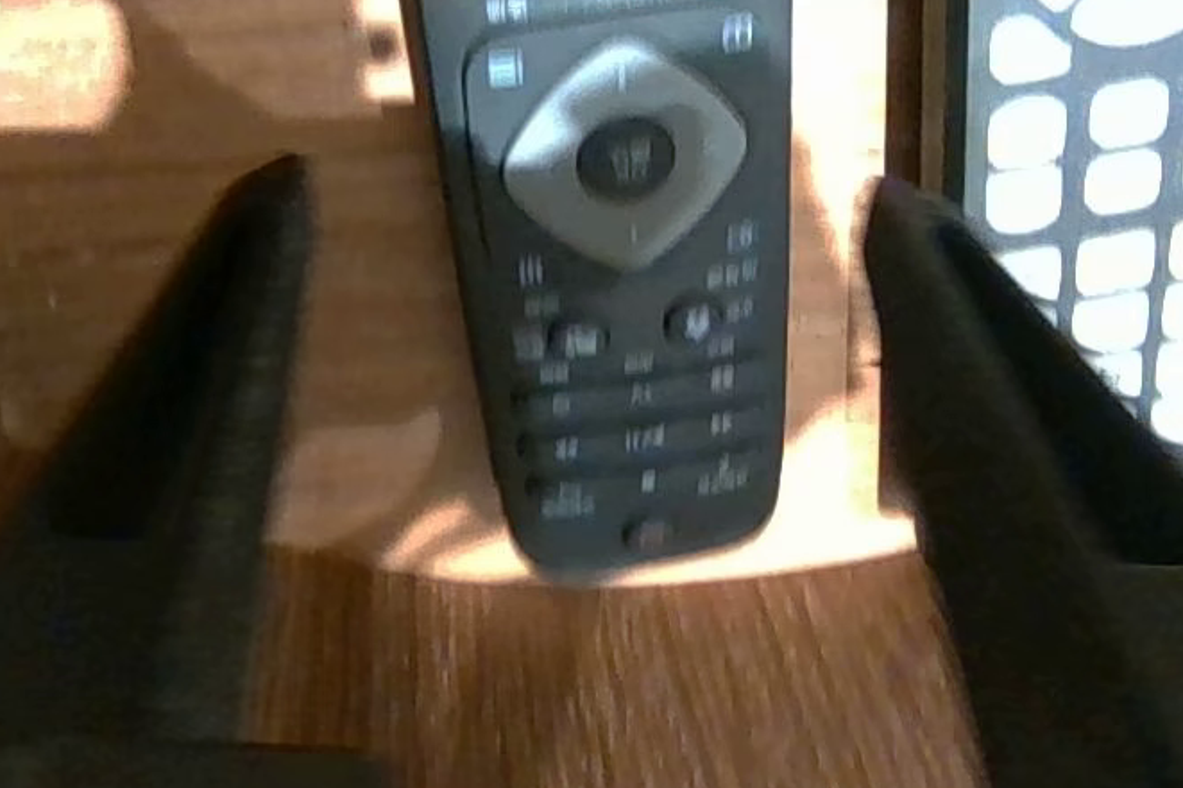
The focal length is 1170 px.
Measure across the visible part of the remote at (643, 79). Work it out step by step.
Real size ~ 4.9 cm
Edges: (421, 80), (788, 79)
Size in the image = sqrt((788 - 421)**2 + (80 - 79)**2) = 367 px
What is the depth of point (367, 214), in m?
0.175
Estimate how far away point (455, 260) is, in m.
0.167
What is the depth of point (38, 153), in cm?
16.8
